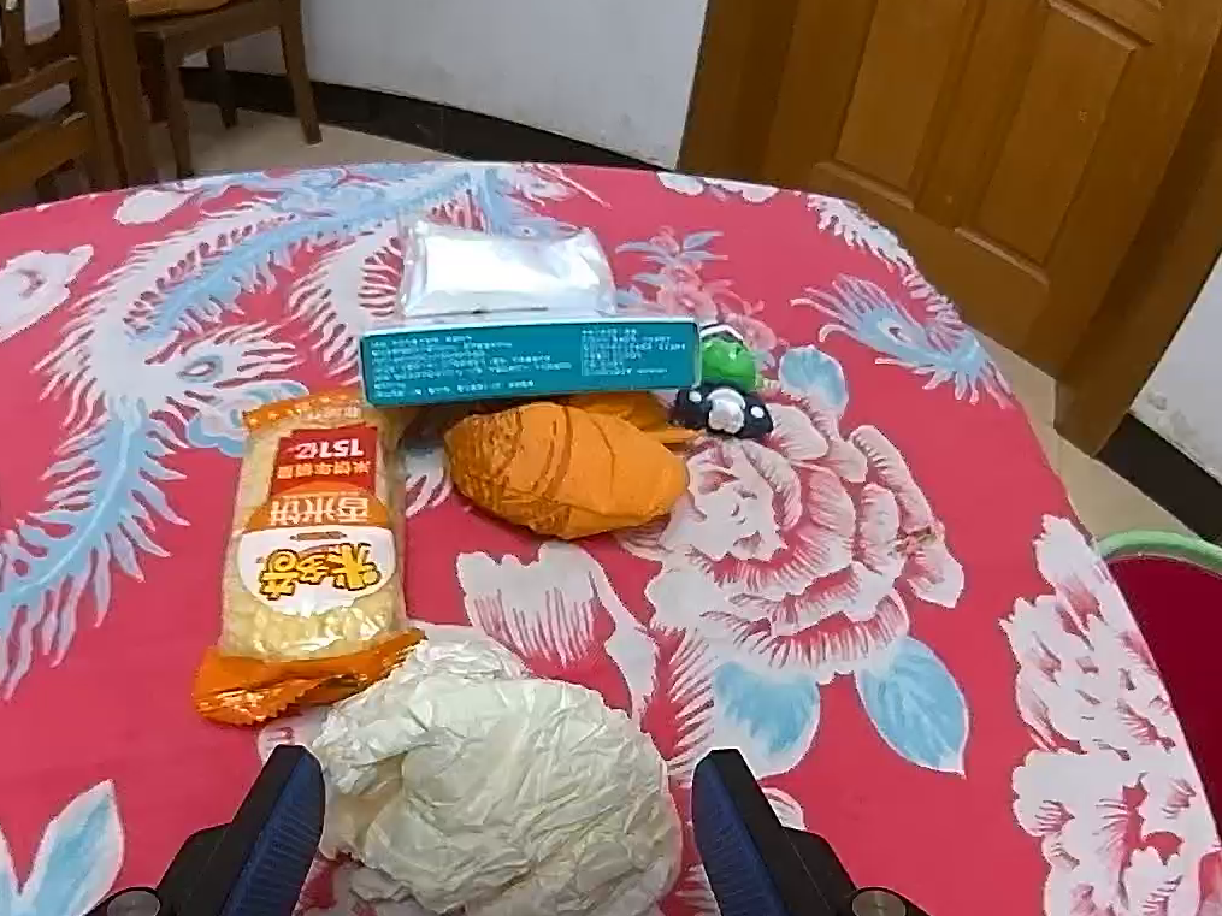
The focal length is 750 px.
Checking the orange snack packet near (313, 573) against the teal-edged box, the one with less depth is the orange snack packet.
The teal-edged box measures 21 millimeters across.
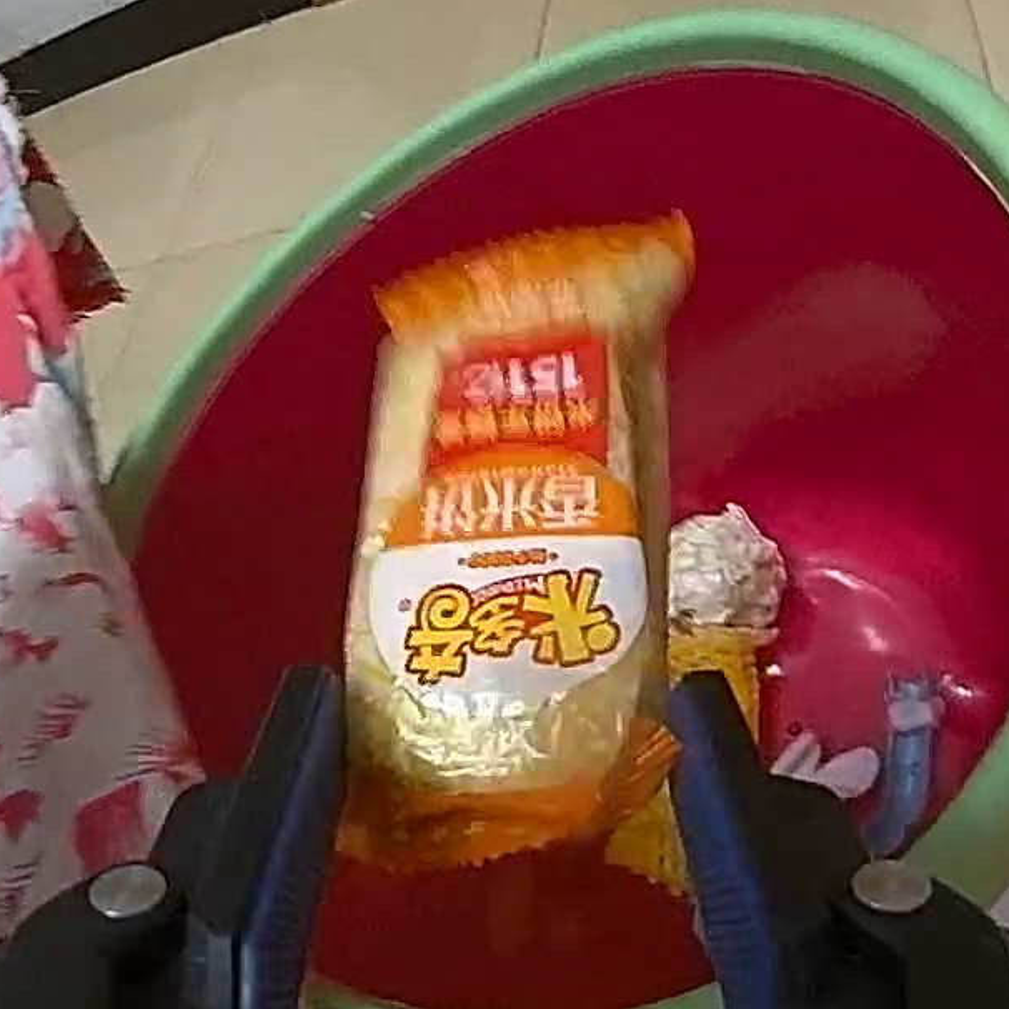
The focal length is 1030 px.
The orange rice-cracker packet near (506, 621) measures 40 millimeters across.
